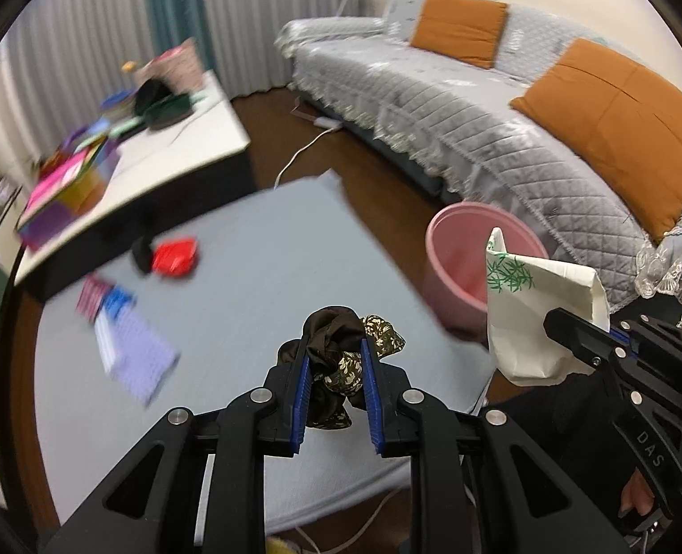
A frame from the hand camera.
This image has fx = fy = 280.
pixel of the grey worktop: (249, 274)
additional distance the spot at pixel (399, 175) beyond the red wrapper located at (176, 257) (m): 0.64
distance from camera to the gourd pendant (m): can't see any gourd pendant
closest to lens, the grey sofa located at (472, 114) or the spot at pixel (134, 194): spot at pixel (134, 194)
